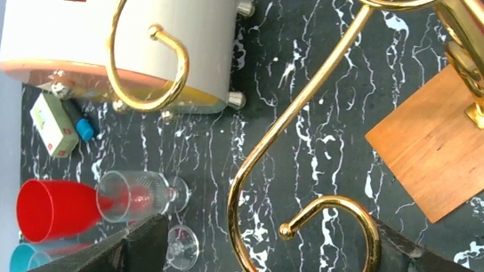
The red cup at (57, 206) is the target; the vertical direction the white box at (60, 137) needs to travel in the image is down.
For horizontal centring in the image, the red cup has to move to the right.
